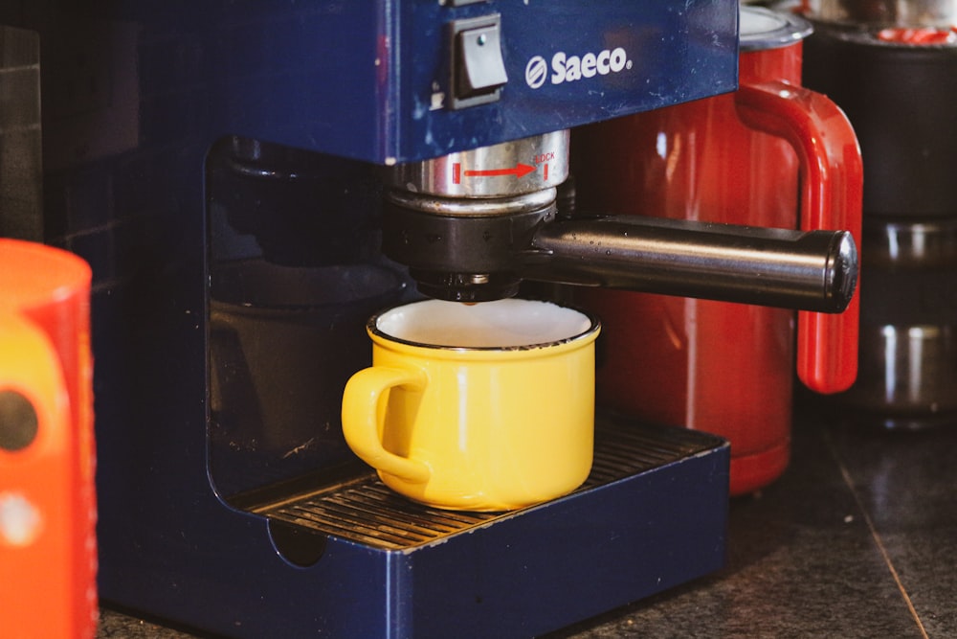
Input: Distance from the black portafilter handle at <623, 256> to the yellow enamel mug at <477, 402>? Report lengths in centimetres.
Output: 9.1 centimetres
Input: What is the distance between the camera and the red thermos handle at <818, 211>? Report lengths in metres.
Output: 1.167 metres
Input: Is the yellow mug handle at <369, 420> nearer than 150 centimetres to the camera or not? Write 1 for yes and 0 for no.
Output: 1
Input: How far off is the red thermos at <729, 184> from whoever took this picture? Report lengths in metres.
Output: 1.266 metres
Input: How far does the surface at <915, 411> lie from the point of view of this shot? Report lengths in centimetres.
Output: 146.3 centimetres
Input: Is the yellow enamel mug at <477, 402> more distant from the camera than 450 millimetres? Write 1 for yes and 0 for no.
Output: 1
